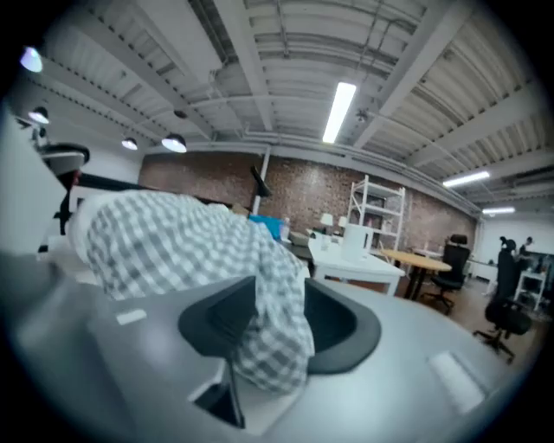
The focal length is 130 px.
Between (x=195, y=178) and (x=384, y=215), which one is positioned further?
(x=195, y=178)

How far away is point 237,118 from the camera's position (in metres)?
2.292

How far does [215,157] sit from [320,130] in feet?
9.345

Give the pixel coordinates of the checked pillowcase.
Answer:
(174, 234)

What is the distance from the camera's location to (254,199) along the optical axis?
3.111m

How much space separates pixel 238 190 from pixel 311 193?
1782 millimetres

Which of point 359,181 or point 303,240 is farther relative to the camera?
point 359,181

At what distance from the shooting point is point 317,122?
7.598ft

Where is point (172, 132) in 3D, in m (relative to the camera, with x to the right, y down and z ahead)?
(-3.575, -2.795, 3.241)

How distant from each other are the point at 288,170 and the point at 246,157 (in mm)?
1165

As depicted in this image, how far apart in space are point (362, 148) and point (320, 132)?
107.0 cm

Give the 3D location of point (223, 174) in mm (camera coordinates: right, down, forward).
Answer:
(-1465, -1101, 3258)

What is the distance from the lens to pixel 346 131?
233.6 centimetres

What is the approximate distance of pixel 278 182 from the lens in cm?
303.8

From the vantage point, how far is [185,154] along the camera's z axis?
3476 mm

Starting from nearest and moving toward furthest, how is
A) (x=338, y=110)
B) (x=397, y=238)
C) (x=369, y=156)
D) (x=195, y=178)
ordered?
(x=338, y=110) → (x=397, y=238) → (x=369, y=156) → (x=195, y=178)

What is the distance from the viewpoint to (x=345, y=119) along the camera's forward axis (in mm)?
2012

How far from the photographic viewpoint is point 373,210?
2.409 metres
